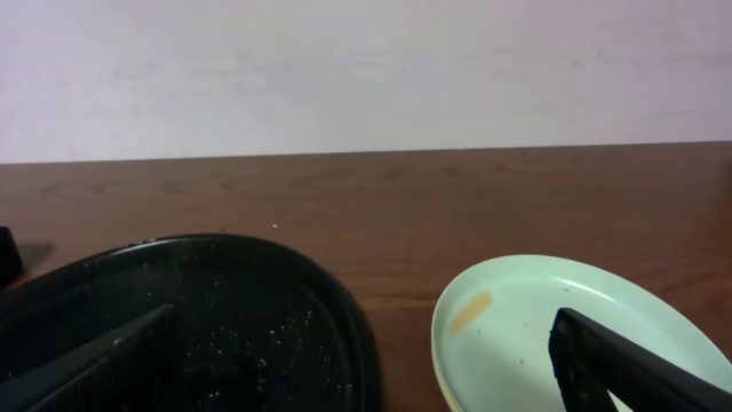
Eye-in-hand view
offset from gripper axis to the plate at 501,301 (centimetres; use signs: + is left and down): -11.2, 12.7
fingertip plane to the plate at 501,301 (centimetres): 17.2
